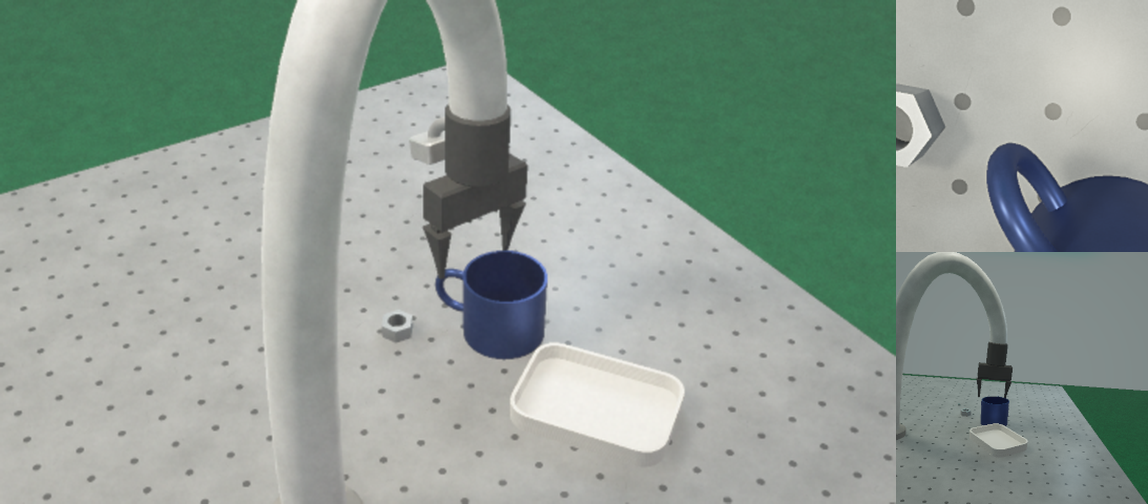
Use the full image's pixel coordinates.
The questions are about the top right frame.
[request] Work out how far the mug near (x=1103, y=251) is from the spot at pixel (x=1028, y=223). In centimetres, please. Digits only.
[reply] 2.4
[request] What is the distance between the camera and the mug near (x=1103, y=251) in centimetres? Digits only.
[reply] 11.7
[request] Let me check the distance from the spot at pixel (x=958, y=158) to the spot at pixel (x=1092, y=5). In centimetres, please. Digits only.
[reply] 9.3
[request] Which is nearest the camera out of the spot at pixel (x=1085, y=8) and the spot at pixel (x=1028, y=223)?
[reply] spot at pixel (x=1028, y=223)
